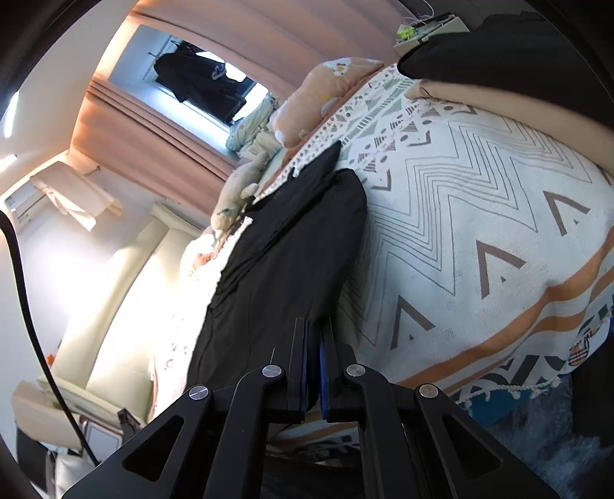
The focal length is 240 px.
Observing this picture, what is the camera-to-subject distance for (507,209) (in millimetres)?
130

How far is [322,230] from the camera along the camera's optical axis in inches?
13.10

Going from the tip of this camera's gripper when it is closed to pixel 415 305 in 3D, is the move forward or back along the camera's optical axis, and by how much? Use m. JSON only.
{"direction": "forward", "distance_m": 0.035}

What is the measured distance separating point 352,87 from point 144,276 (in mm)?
1725

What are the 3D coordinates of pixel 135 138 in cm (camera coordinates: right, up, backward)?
(-145.8, 105.1, -136.8)

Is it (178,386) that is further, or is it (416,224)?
(178,386)

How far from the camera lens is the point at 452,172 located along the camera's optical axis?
7.29 inches

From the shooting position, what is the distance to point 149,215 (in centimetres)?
179.6

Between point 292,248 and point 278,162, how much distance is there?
106.6 cm

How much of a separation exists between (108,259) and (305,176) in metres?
1.676

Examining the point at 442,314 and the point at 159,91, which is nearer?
the point at 442,314

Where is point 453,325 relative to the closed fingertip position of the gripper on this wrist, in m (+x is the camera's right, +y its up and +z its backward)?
(0.097, -0.005, -0.006)

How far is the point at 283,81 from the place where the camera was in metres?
1.269

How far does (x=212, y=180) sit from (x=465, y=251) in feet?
6.404

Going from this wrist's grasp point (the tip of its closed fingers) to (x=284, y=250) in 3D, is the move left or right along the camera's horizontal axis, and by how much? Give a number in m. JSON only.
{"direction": "left", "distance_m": 0.044}

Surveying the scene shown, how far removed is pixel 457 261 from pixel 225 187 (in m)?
1.582

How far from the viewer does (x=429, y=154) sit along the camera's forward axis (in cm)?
22.4

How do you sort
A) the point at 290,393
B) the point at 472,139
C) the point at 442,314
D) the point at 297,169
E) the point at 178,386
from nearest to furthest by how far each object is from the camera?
the point at 290,393 → the point at 442,314 → the point at 472,139 → the point at 178,386 → the point at 297,169

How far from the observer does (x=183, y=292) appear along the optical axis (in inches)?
45.51

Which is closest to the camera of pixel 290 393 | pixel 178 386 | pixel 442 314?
pixel 290 393

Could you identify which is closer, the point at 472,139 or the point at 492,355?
the point at 492,355

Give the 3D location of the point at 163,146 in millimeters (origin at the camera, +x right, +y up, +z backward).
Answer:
(-1182, 951, -1474)

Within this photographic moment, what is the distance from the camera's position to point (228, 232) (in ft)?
4.484

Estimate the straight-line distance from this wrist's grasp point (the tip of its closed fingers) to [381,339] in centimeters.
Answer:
7.7

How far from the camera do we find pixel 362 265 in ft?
0.787

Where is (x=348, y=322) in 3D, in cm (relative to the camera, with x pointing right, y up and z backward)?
(3.6, -5.4, -21.3)

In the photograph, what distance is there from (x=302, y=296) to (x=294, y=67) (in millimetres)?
1667
